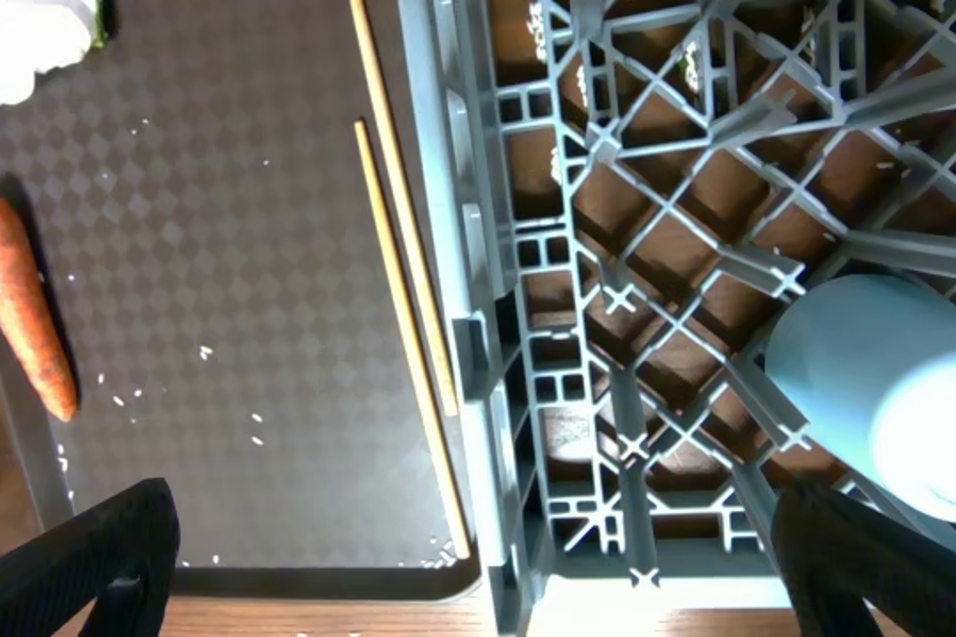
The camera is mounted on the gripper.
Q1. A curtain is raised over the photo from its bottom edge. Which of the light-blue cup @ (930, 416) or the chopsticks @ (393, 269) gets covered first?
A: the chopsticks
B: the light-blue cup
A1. B

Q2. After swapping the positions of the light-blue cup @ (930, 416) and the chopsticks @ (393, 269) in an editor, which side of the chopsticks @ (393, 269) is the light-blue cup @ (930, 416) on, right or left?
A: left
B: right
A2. A

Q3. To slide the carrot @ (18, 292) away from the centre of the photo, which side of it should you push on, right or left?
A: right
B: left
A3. A

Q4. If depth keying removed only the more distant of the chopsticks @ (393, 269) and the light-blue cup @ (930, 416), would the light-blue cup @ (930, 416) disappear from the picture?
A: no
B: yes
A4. A

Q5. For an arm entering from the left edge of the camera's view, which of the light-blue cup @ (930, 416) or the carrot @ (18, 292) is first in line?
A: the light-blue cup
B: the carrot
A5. B

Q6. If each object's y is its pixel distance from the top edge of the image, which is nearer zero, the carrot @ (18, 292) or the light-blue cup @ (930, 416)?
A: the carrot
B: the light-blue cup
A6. A

